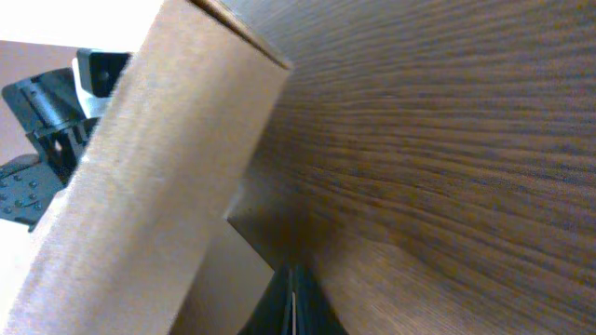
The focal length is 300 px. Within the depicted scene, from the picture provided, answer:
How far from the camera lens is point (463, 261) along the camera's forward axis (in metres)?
0.089

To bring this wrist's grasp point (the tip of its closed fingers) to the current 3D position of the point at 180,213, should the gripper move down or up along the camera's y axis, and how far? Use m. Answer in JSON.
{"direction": "up", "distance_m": 0.022}

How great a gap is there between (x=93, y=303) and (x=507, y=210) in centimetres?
10.7

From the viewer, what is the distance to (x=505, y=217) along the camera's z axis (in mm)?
78

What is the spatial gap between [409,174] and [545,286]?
46mm

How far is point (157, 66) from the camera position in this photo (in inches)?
2.78

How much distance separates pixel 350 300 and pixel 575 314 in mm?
86

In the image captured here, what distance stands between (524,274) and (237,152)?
8.2 centimetres

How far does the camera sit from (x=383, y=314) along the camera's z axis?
0.398 ft

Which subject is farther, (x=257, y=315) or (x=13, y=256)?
(x=13, y=256)

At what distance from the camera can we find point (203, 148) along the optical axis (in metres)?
0.081

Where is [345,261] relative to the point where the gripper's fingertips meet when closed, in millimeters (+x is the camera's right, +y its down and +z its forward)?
(23, 9, 45)

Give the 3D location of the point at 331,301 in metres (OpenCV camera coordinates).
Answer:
(0.018, 0.069, 0.153)

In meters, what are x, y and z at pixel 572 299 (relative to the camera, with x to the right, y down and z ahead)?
(0.062, 0.030, 0.067)

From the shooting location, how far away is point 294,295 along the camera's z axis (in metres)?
0.076

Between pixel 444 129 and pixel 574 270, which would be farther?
pixel 444 129

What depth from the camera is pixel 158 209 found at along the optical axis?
7.8cm

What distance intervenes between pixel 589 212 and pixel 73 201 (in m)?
0.113

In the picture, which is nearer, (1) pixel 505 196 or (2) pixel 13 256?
(1) pixel 505 196

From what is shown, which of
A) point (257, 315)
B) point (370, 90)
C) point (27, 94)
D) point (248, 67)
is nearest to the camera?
point (257, 315)

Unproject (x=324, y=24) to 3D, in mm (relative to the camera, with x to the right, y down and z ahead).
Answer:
(13, -64, 136)

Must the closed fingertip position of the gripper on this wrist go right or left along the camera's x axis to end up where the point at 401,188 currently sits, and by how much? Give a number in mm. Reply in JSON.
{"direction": "right", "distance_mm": 38}

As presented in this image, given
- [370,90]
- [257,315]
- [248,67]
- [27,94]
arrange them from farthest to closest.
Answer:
[27,94], [370,90], [248,67], [257,315]

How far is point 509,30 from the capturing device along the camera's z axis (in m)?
0.073

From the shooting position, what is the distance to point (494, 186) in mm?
79

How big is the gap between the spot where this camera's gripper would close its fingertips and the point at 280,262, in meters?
0.111

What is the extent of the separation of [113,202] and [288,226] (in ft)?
0.408
